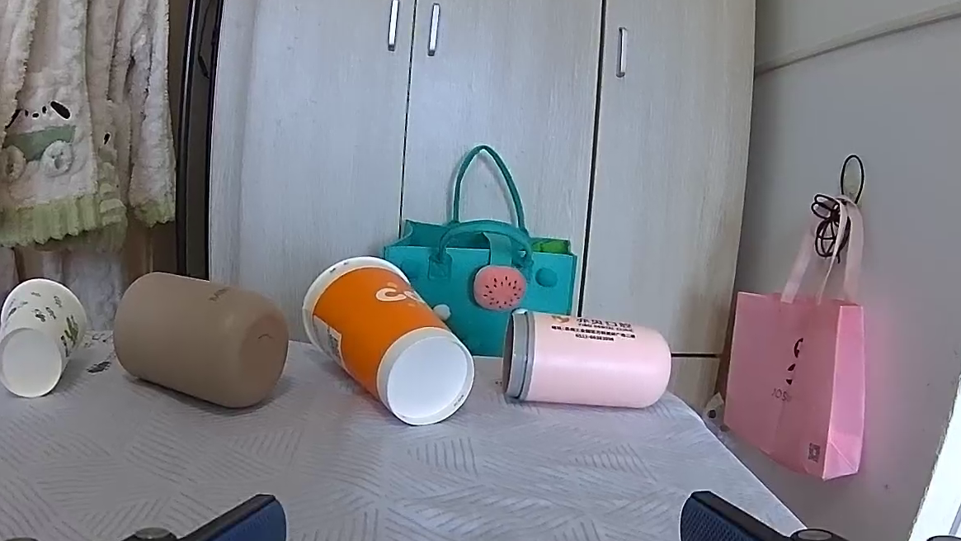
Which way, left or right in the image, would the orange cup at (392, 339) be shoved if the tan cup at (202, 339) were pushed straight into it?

right

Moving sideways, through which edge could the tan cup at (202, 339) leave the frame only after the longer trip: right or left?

right

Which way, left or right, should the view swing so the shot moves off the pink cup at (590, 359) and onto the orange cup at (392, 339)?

left

